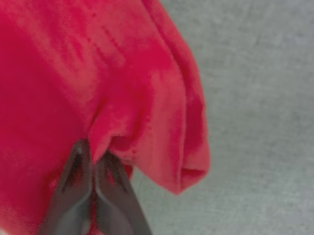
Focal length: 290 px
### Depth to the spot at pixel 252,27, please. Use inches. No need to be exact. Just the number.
5

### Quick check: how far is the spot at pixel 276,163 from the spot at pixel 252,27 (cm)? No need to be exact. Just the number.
7

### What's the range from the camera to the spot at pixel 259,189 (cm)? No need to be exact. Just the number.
15

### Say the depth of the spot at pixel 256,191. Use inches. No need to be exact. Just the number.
6

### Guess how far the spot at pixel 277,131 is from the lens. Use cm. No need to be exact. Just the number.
14

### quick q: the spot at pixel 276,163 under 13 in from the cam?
yes

